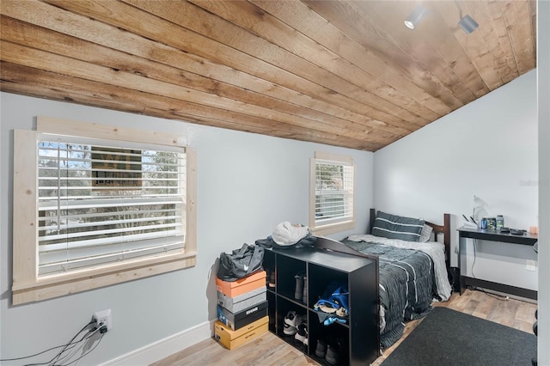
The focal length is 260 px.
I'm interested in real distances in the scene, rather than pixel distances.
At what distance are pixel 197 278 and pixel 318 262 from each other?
108 centimetres

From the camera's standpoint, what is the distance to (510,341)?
2246 mm

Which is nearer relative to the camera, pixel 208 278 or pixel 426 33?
pixel 426 33

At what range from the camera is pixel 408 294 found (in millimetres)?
2516

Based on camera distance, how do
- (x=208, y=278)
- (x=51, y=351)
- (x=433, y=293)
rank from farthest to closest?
(x=433, y=293) > (x=208, y=278) > (x=51, y=351)

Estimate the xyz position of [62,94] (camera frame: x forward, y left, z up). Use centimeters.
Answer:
(162, 133, 55)

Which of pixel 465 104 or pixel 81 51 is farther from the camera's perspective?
pixel 465 104

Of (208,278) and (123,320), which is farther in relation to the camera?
(208,278)

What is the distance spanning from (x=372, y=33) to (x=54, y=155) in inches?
90.4

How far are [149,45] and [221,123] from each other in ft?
3.21

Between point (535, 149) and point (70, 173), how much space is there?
4600mm

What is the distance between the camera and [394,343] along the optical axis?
7.35 feet

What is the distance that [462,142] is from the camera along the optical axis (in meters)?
3.51

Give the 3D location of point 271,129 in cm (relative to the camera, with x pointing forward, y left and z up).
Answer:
(273, 4, 57)

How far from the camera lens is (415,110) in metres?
3.23

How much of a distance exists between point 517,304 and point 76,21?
4.62 m

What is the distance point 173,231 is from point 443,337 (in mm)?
2582

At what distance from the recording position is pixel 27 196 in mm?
1531

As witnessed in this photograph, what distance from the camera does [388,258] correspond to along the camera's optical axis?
2863mm

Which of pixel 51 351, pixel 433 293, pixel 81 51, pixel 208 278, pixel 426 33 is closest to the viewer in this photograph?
pixel 81 51

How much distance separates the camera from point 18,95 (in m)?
1.53

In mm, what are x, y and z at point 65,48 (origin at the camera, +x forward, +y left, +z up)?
(1344, 1089, 700)

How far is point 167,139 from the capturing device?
210 cm
